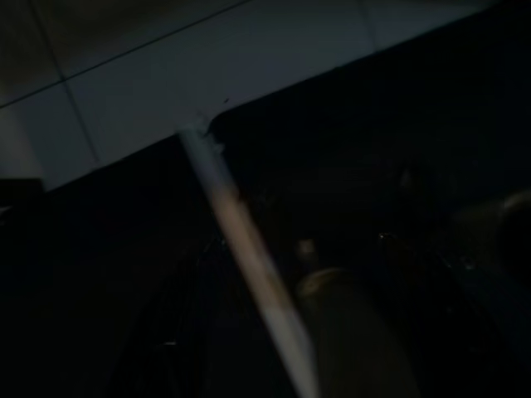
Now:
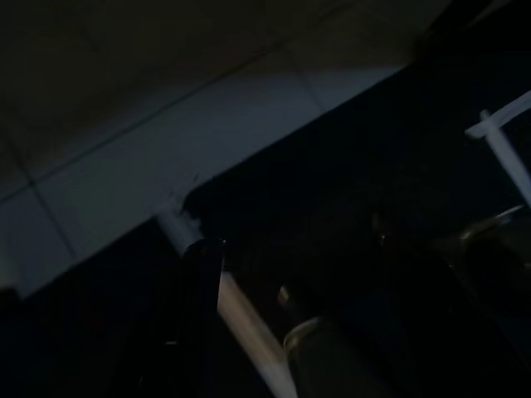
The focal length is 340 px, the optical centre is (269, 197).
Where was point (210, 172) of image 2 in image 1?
[241, 97]
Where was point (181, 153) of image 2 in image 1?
[214, 72]
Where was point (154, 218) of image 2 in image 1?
[177, 136]
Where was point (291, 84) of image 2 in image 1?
[347, 12]
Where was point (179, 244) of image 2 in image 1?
[198, 166]
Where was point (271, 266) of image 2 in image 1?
[286, 205]
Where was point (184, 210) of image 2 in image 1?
[209, 132]
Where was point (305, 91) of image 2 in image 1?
[361, 22]
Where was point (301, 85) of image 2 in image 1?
[358, 14]
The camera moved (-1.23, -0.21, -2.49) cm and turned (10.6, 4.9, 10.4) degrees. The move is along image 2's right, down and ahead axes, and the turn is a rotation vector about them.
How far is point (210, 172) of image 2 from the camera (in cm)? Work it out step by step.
Match in image 1: (241, 97)
Lens distortion: small
Without the rotation = (241, 97) rotated by (-10.6, -4.9, -10.4) degrees = (201, 170)
Shift in x = 201 − 210 = -9 px, too small to triangulate
Estimated depth ≈ 68.7 cm
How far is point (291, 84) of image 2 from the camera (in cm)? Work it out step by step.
Match in image 1: (347, 12)
Lens distortion: small
Without the rotation = (347, 12) rotated by (-10.6, -4.9, -10.4) degrees = (286, 81)
Shift in x = 286 − 291 = -5 px, too small to triangulate
Estimated depth ≈ 74.6 cm
